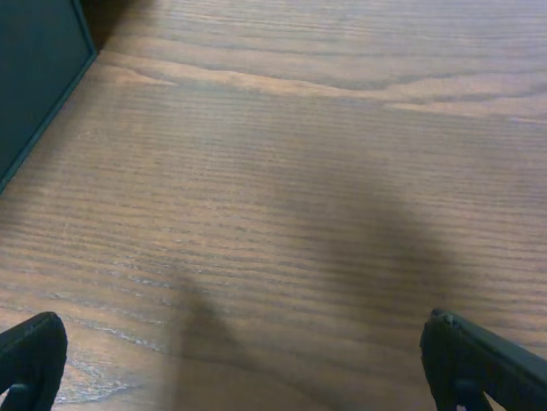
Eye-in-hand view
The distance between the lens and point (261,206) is 19.3 centimeters.
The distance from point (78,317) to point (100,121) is 12.1 centimeters.
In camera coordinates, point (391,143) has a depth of 22.5 centimeters.
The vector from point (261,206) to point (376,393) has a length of 9.8 centimeters.
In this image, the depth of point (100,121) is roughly 21.8 centimeters.
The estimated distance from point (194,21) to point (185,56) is 4.6 centimeters.
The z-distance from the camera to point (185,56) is 25.8 centimeters.
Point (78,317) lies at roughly 15.3 centimeters from the camera.
